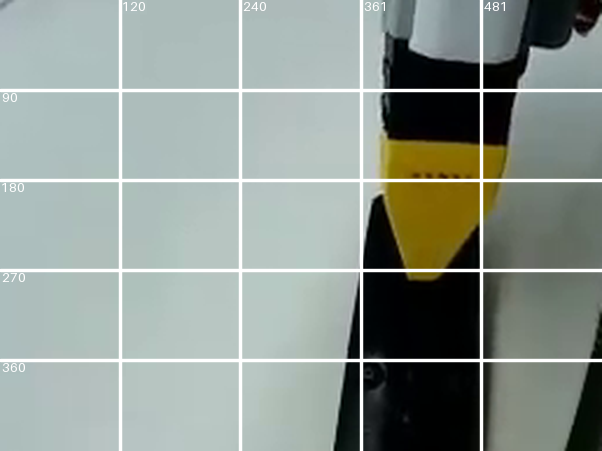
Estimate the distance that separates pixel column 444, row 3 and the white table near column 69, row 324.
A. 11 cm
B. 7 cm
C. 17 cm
C
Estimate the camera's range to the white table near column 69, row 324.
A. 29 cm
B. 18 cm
B
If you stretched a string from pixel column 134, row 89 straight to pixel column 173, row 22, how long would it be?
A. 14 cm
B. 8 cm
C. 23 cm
B
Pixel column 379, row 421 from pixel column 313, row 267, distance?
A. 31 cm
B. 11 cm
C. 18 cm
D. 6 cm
D
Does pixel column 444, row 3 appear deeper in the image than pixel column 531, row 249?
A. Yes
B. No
B
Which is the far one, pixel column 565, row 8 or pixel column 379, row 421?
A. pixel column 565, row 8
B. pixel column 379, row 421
B
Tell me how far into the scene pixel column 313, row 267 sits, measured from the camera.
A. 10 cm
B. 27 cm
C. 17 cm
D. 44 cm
C
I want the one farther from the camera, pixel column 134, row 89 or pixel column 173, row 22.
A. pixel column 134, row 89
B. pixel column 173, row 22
B
